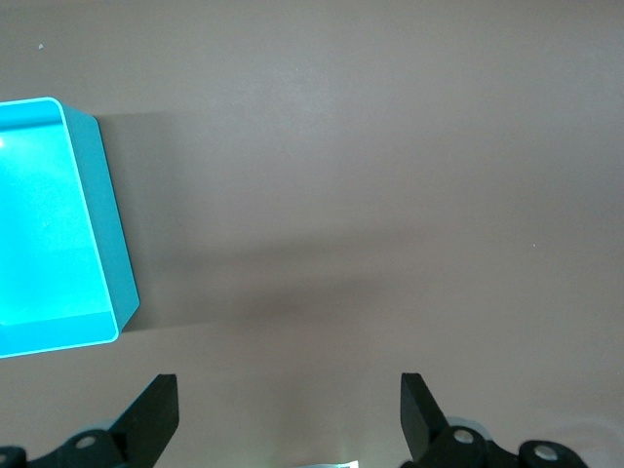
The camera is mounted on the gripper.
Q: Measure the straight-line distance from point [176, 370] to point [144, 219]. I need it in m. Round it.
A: 0.26m
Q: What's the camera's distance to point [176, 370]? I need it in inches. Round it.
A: 25in
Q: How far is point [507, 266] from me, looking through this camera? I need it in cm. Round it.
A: 62cm
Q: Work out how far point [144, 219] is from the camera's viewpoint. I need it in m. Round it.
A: 0.57m
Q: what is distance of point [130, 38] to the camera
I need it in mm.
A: 508mm
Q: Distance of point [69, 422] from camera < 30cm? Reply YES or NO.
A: NO
